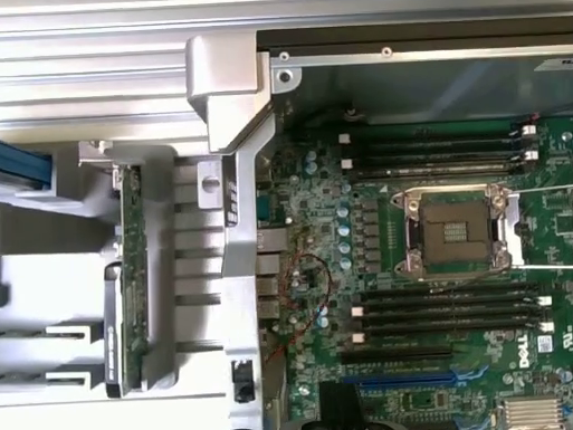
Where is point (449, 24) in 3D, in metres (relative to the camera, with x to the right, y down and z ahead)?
(0.080, -0.094, 0.214)

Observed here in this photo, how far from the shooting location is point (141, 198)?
343mm

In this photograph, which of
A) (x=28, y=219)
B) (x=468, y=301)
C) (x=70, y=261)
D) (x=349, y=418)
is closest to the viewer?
(x=349, y=418)

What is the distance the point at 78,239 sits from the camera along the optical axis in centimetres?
33.7

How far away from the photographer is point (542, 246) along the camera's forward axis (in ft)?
1.16

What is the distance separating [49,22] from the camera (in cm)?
40.4

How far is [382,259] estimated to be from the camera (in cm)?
35.8

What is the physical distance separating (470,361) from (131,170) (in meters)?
0.30

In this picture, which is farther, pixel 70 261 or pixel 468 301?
pixel 70 261

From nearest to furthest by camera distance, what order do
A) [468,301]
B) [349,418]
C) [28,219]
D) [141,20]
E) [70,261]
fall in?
[349,418]
[28,219]
[468,301]
[70,261]
[141,20]

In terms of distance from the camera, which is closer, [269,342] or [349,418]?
[349,418]

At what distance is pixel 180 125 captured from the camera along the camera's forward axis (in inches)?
15.44

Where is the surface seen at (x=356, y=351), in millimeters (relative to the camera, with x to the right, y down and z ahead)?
(57, 110, 350)

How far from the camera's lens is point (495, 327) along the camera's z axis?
13.69 inches

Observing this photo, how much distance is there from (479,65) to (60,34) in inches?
14.16

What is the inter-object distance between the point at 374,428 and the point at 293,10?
0.37 meters

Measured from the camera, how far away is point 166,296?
0.37 meters

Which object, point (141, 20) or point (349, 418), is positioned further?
point (141, 20)

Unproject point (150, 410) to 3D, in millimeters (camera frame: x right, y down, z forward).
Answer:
(-116, 167, 373)

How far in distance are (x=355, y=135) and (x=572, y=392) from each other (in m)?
0.28

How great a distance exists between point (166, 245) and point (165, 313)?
5.8 cm

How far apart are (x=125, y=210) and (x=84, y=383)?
15.1 cm

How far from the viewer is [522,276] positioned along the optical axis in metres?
0.35
